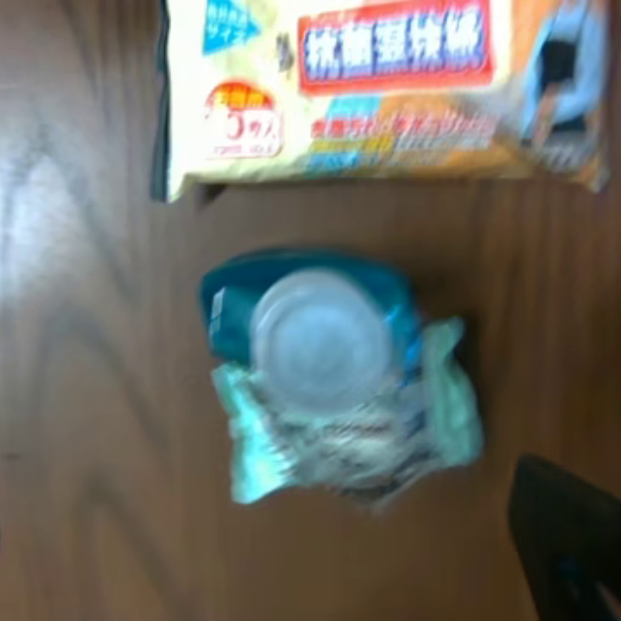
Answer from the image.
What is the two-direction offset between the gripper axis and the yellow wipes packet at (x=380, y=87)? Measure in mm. Shift 61 millimetres right and 58 millimetres up.
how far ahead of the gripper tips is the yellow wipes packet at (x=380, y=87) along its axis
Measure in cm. Approx. 18.8 centimetres.
